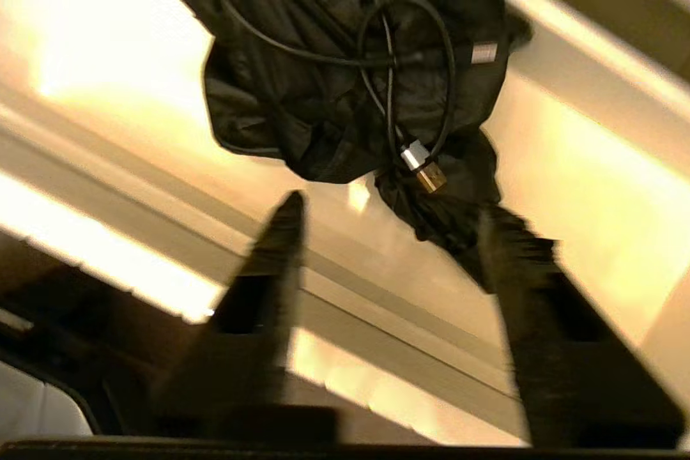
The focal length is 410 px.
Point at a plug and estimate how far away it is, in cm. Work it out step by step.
Location: (430, 176)
Edges: (408, 146), (440, 188)
Size in the image = sqrt((440 - 408)^2 + (188 - 146)^2) = 53 px
Physical size: about 2.9 cm
Depth = focal length * physical size / size in the image = 410 * 2.9 / 53 = 22.4 cm
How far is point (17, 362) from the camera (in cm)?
33.0
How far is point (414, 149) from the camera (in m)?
0.211
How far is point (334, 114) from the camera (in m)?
0.217
